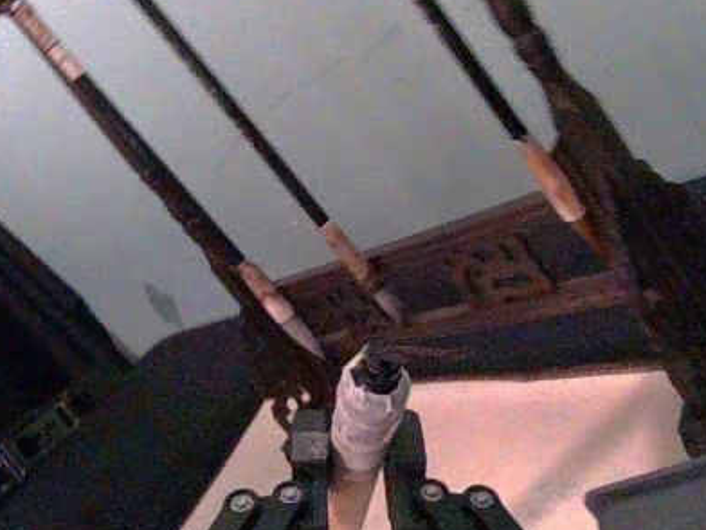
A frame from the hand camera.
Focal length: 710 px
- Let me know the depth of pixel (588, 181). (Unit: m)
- 0.264 m
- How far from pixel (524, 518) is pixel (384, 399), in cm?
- 20.0 cm
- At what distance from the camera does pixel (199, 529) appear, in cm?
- 49.7 cm
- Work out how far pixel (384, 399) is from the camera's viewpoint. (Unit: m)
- 0.146 m
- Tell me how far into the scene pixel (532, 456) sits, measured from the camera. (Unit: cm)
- 34.1 cm
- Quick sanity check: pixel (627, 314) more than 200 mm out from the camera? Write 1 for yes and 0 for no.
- 1
